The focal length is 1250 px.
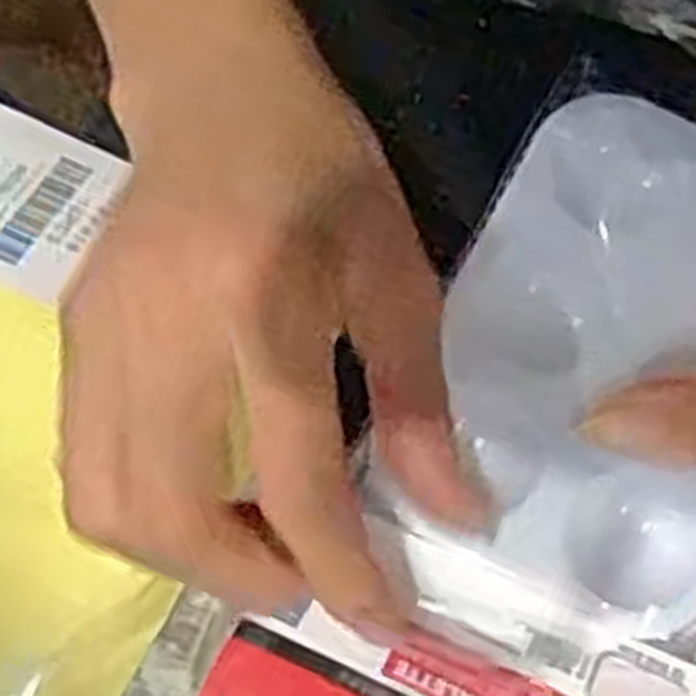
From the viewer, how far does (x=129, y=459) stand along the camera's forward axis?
24.4 cm

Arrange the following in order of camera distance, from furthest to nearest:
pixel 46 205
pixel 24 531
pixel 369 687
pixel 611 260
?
pixel 46 205, pixel 24 531, pixel 611 260, pixel 369 687

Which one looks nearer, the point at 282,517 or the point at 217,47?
the point at 282,517

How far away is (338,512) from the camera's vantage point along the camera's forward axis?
0.25m

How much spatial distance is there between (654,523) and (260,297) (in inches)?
4.30

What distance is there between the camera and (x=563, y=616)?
273mm

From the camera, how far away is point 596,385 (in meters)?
0.29

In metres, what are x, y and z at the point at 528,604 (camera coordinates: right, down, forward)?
(0.040, 0.057, 0.275)

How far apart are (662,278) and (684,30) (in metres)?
0.06

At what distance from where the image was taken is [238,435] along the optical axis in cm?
24.1

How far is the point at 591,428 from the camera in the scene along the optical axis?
0.28 metres

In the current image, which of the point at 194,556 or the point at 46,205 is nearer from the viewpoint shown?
the point at 194,556

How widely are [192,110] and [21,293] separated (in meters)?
0.12

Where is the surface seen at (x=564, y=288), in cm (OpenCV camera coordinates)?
(5.2, -1.4, 30.0)

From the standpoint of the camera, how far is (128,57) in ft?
0.99

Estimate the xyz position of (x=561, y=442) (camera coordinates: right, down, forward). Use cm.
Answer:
(5.0, 2.2, 28.8)

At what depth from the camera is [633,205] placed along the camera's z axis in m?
0.31

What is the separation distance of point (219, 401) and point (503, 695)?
91 mm

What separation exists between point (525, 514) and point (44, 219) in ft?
0.62

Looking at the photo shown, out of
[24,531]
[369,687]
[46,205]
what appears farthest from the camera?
[46,205]

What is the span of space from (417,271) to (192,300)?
2.19 inches

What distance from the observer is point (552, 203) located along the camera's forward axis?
305mm

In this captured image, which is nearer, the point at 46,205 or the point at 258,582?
the point at 258,582
